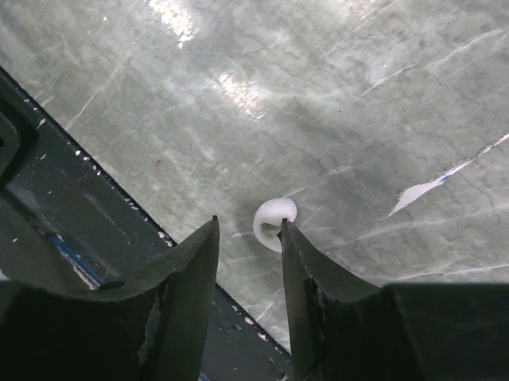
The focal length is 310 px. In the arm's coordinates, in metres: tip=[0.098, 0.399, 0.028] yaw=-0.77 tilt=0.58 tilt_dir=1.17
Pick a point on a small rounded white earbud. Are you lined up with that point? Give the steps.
Small rounded white earbud: pixel (278, 209)
Where the gripper would land: (256, 215)
Gap right in the picture ≈ 0.011 m
Gap up in the picture ≈ 0.004 m
Picture right, in the arm's axes = (cos(yaw), sin(yaw)) = (cos(-0.77), sin(-0.77)) = (0.718, -0.696)
Picture up, in the arm's axes = (-sin(yaw), cos(yaw)) = (0.696, 0.718)
Move = gap right × picture right + gap up × picture up = 0.011 × (0.718, -0.696) + 0.004 × (0.696, 0.718) = (0.011, -0.005) m
New position = tip + move = (0.098, 0.399) + (0.011, -0.005) = (0.109, 0.394) m
Distance to move = √(0.011² + (-0.005)²) = 0.012 m
Lined up (within 0.02 m)? 0.012 < 0.02, so yes
